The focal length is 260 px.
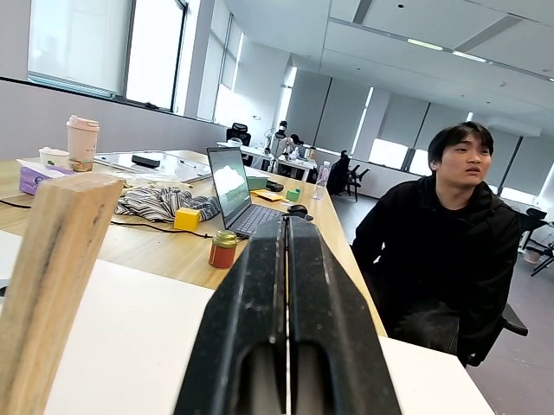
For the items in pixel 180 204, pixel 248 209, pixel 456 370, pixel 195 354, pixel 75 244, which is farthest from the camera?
pixel 248 209

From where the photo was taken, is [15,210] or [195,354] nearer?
[195,354]

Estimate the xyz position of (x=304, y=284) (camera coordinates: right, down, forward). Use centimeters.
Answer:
(0.5, 1.7, 6.3)

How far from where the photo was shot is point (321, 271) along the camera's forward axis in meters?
0.066

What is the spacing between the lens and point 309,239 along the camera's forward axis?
78 mm

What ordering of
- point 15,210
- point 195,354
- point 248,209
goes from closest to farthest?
point 195,354 → point 15,210 → point 248,209

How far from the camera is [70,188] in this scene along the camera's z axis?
12.0 cm

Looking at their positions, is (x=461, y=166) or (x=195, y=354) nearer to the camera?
(x=195, y=354)

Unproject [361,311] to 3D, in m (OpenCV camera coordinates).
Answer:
(0.018, 0.023, 0.061)

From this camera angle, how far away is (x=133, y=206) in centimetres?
71.0

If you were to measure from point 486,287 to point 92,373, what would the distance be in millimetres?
1060

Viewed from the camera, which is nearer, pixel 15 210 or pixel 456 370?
pixel 456 370

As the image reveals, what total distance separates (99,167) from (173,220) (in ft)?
1.932

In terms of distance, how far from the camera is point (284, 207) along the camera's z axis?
1263 millimetres

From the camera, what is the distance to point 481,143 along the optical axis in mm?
875

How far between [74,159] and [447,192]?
1.290 metres

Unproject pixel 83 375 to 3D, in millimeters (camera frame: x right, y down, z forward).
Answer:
(-210, 170, 276)

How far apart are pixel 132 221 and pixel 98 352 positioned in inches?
17.05

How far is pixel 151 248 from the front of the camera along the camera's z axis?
1.905 ft

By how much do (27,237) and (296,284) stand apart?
0.136m

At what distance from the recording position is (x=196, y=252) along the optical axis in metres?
0.615

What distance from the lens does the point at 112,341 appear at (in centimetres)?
32.5

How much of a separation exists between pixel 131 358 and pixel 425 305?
0.954m
